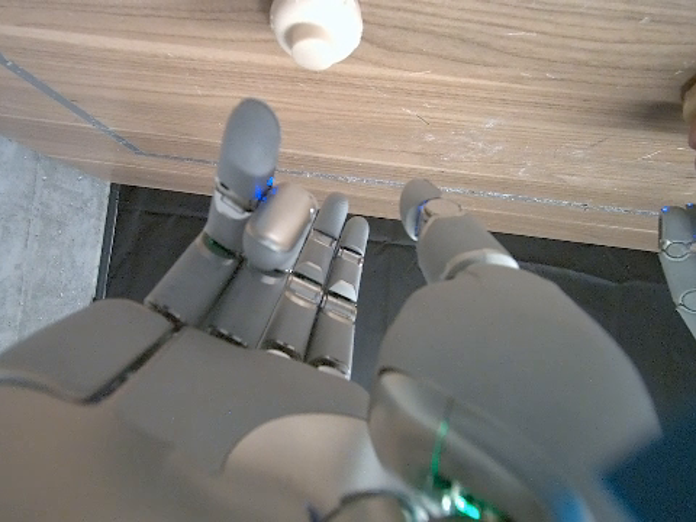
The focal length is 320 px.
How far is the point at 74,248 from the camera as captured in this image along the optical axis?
63.3 cm

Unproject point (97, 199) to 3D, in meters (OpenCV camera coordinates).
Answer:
(-0.583, -0.133, 0.688)

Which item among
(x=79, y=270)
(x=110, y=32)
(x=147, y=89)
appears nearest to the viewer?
(x=110, y=32)

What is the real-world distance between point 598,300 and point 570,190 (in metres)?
0.452

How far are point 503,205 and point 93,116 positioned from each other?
58.0 centimetres

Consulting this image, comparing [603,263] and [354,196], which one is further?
[603,263]

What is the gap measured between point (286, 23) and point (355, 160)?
240mm

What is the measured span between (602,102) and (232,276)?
0.294 metres

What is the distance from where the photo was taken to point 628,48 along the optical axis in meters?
0.211

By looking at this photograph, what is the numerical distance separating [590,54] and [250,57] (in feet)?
0.711

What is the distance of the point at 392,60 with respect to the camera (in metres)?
0.230

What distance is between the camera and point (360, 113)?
304 millimetres

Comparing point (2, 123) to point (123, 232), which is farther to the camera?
point (123, 232)

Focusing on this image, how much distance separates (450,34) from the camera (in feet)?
0.677

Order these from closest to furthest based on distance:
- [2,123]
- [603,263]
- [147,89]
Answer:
[147,89]
[2,123]
[603,263]

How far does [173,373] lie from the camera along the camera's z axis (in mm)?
58

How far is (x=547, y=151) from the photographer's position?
13.76 inches

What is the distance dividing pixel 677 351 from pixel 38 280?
1.331 metres

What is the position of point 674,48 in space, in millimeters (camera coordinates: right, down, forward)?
(179, -109, 211)

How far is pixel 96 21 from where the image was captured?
20.6cm

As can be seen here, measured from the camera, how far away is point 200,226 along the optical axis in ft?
2.385

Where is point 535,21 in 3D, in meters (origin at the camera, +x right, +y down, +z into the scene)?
(0.099, -0.120, 0.194)

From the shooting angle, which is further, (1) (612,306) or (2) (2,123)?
(1) (612,306)
